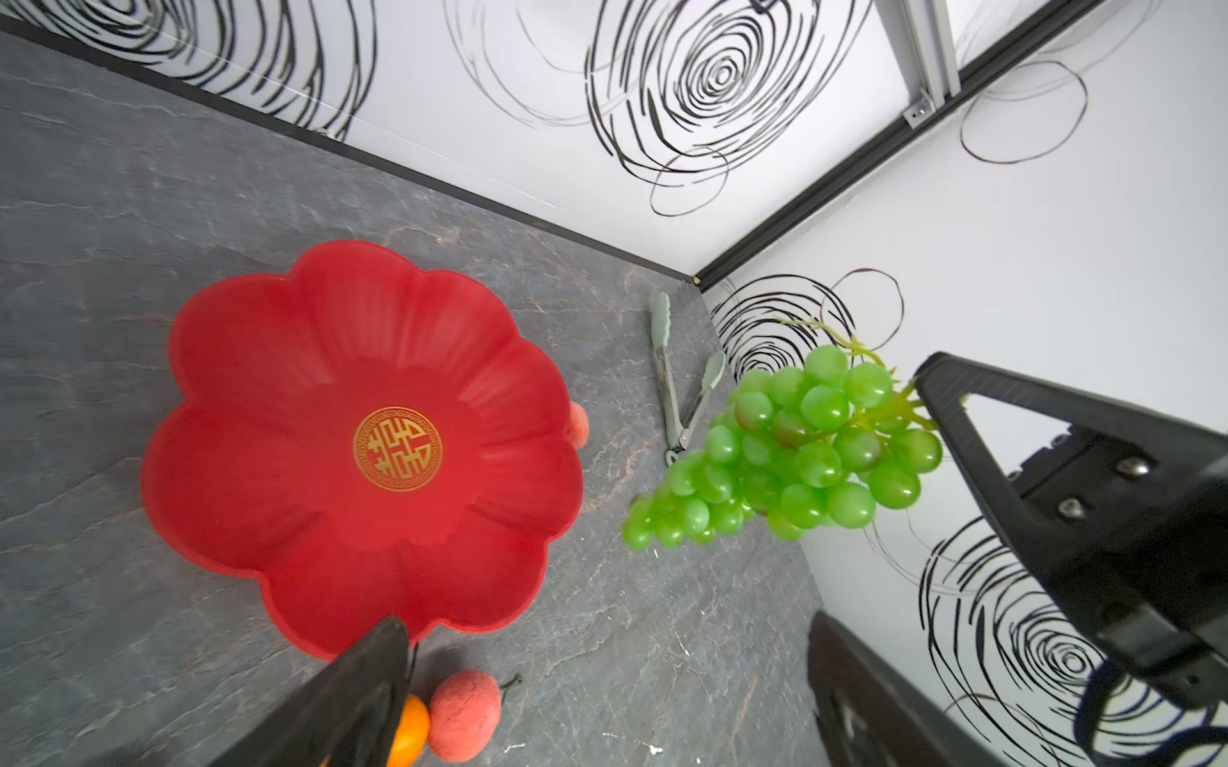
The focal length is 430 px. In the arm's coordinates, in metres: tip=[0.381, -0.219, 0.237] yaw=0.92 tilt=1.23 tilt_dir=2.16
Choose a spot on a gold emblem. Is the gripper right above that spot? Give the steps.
Gold emblem: pixel (398, 449)
Spot straight below the gripper: (328, 685)
Error right in the picture ≈ -0.001 m
Error up in the picture ≈ 0.132 m
Picture right, in the arm's axes = (cos(yaw), sin(yaw)) = (cos(0.92), sin(0.92)) = (0.606, 0.796)
Picture up, in the arm's axes = (-sin(yaw), cos(yaw)) = (-0.796, 0.606)
Move = error right × picture right + error up × picture up = -0.001 × (0.606, 0.796) + 0.132 × (-0.796, 0.606) = (-0.106, 0.079) m
Target = tip + move = (0.381, -0.219) + (-0.106, 0.079) = (0.275, -0.140) m
Length of the move = √((-0.106)² + 0.079²) = 0.132 m
Lined up (within 0.02 m)? 0.132 ≥ 0.02, so no
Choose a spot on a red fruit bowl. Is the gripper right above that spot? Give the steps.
Red fruit bowl: pixel (364, 464)
Spot straight below the gripper: (328, 685)
Error right in the picture ≈ -0.019 m, ignoring height (the point only appears right of the landing spot because of the viewpoint)
Error up in the picture ≈ 0.115 m
Picture right, in the arm's axes = (cos(yaw), sin(yaw)) = (cos(0.92), sin(0.92)) = (0.606, 0.796)
Picture up, in the arm's axes = (-sin(yaw), cos(yaw)) = (-0.796, 0.606)
Move = error right × picture right + error up × picture up = -0.019 × (0.606, 0.796) + 0.115 × (-0.796, 0.606) = (-0.103, 0.055) m
Target = tip + move = (0.381, -0.219) + (-0.103, 0.055) = (0.278, -0.164) m
Length of the move = √((-0.103)² + 0.055²) = 0.117 m
Lined up (within 0.02 m)? 0.117 ≥ 0.02, so no
